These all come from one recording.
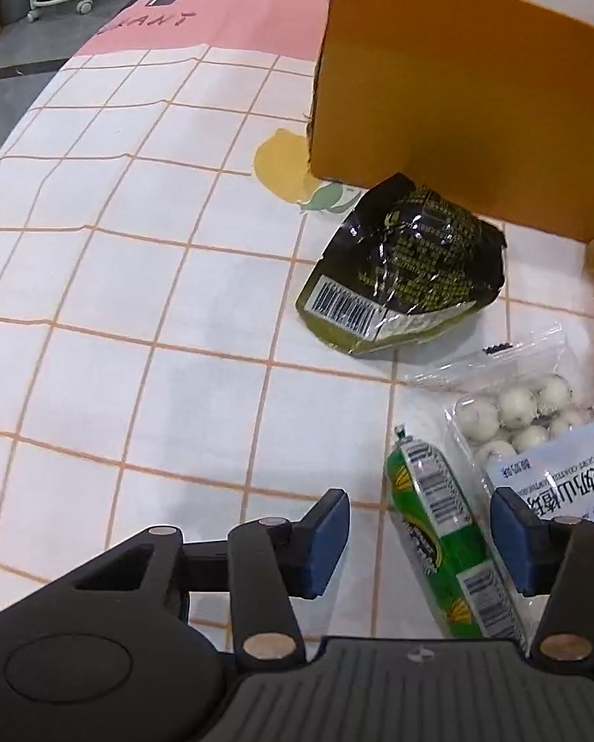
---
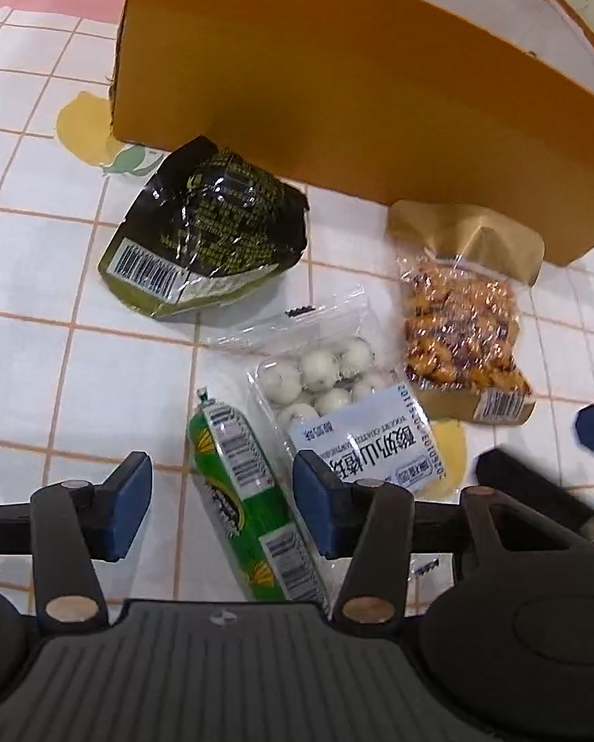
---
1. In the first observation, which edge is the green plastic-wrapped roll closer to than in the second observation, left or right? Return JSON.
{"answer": "right"}
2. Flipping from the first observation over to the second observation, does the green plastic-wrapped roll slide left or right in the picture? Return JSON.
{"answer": "left"}
